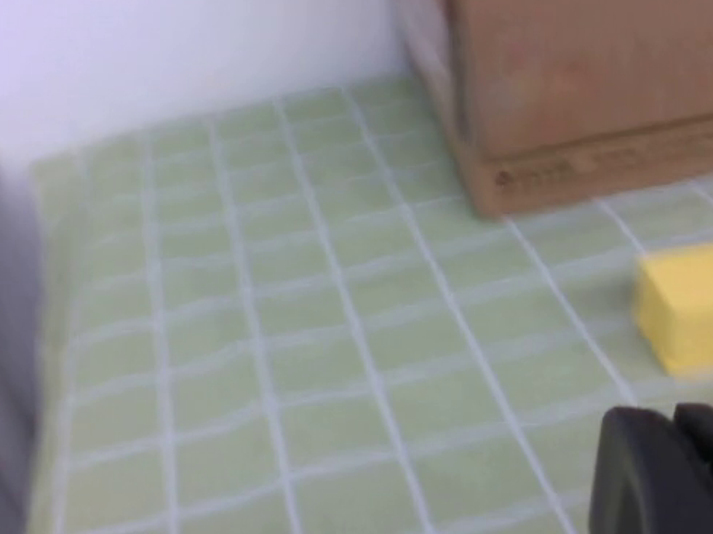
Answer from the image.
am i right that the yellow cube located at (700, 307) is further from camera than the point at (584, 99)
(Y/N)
N.
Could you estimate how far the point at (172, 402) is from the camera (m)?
0.393 meters or so.
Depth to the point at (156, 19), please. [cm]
Close to 57.4 centimeters.
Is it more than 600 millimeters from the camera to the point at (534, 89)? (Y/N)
N.
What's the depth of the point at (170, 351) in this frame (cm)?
About 42.1 centimeters from the camera.
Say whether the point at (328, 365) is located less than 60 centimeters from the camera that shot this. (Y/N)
Y.
